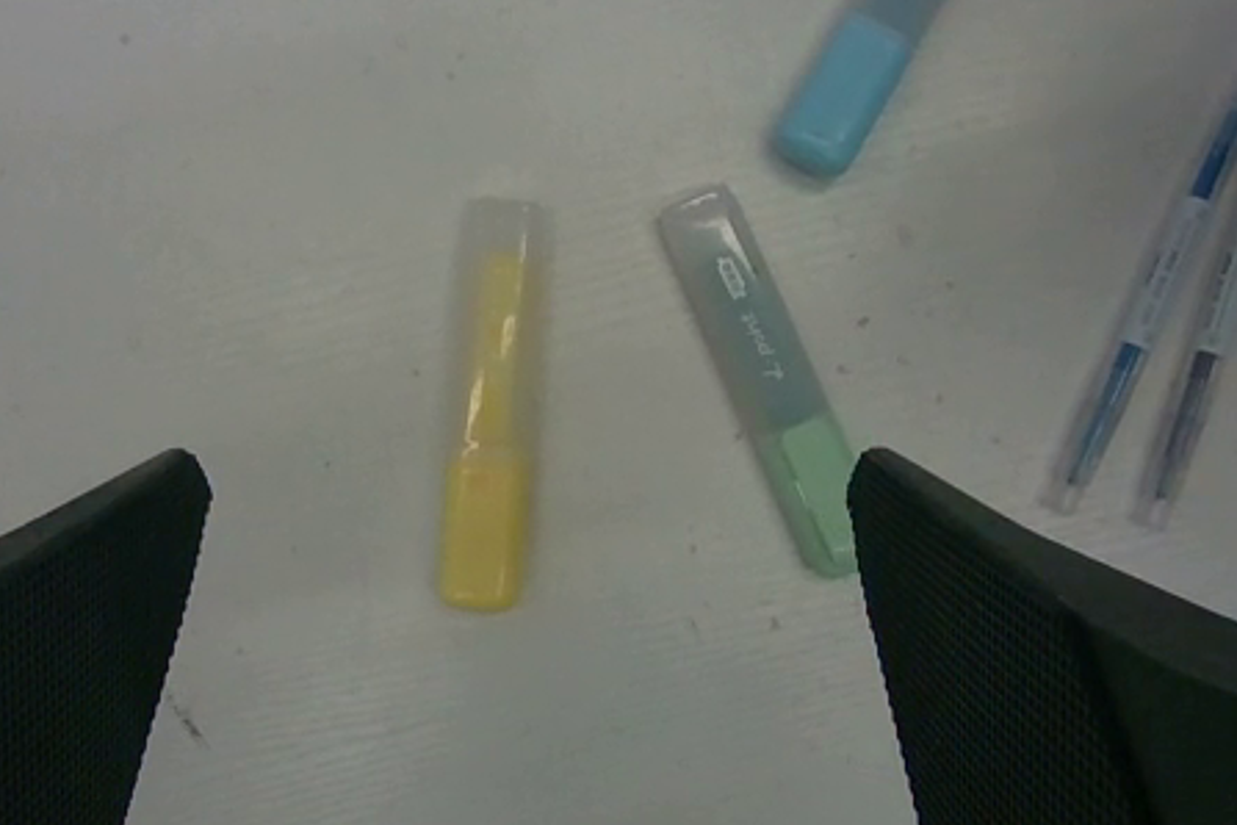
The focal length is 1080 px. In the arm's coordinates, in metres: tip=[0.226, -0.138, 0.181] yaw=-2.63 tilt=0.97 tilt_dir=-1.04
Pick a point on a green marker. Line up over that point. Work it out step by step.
Green marker: at (731, 292)
Going straight down, the gripper lands at: (557, 507)
Error right in the picture ≈ 0.051 m
Error up in the picture ≈ 0.062 m
Picture right, in the arm's axes = (cos(yaw), sin(yaw)) = (cos(-2.63), sin(-2.63)) = (-0.872, -0.490)
Picture up, in the arm's axes = (-sin(yaw), cos(yaw)) = (0.490, -0.872)
Move = error right × picture right + error up × picture up = 0.051 × (-0.872, -0.490) + 0.062 × (0.490, -0.872) = (-0.014, -0.079) m
Goal = tip + move = (0.226, -0.138) + (-0.014, -0.079) = (0.212, -0.217) m
Length of the move = √((-0.014)² + (-0.079)²) = 0.080 m
Lined up before the move (within 0.02 m)? 0.080 ≥ 0.02, so no
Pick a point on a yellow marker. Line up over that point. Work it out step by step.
Yellow marker: at (485, 541)
Going straight down, the gripper lands at: (557, 507)
Error right in the picture ≈ -0.019 m
Error up in the picture ≈ -0.010 m
Picture right, in the arm's axes = (cos(yaw), sin(yaw)) = (cos(-2.63), sin(-2.63)) = (-0.872, -0.490)
Picture up, in the arm's axes = (-sin(yaw), cos(yaw)) = (0.490, -0.872)
Move = error right × picture right + error up × picture up = -0.019 × (-0.872, -0.490) + (-0.010) × (0.490, -0.872) = (0.012, 0.018) m
Goal = tip + move = (0.226, -0.138) + (0.012, 0.018) = (0.238, -0.120) m
Length of the move = √(0.012² + 0.018²) = 0.022 m
Lined up before the move (within 0.02 m)? 0.022 ≥ 0.02, so no
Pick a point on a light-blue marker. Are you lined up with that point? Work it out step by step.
Light-blue marker: at (828, 117)
Going straight down, the gripper lands at: (557, 507)
Error right in the picture ≈ 0.078 m
Error up in the picture ≈ 0.110 m
Picture right, in the arm's axes = (cos(yaw), sin(yaw)) = (cos(-2.63), sin(-2.63)) = (-0.872, -0.490)
Picture up, in the arm's axes = (-sin(yaw), cos(yaw)) = (0.490, -0.872)
Move = error right × picture right + error up × picture up = 0.078 × (-0.872, -0.490) + 0.110 × (0.490, -0.872) = (-0.014, -0.134) m
Goal = tip + move = (0.226, -0.138) + (-0.014, -0.134) = (0.212, -0.272) m
Length of the move = √((-0.014)² + (-0.134)²) = 0.135 m
Lined up (within 0.02 m)? 0.135 ≥ 0.02, so no
